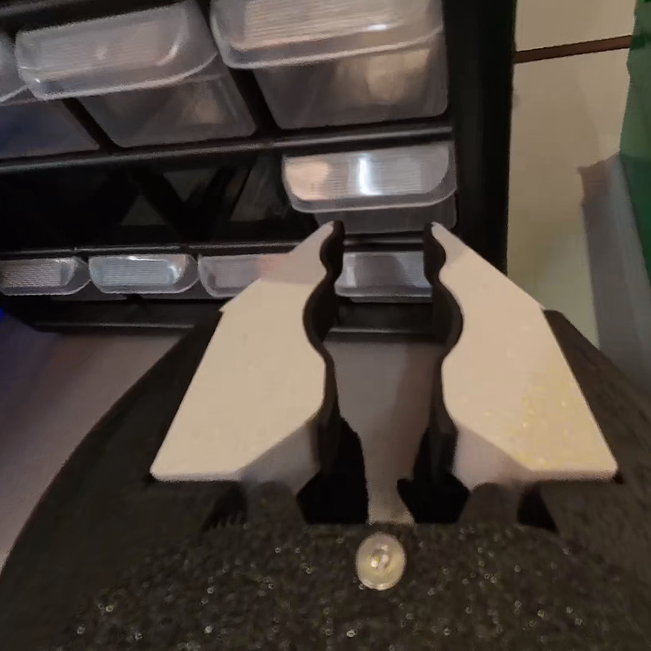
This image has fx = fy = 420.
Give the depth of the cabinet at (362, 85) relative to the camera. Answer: ~0.105 m.
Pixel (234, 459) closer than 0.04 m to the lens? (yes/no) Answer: No.
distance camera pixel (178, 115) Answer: ~0.130 m.
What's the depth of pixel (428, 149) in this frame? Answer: ~0.116 m.
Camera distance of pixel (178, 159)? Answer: ~0.145 m.
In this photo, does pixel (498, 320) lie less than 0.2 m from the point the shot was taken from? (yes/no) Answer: Yes.
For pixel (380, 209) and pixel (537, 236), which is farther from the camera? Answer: Pixel (537, 236).
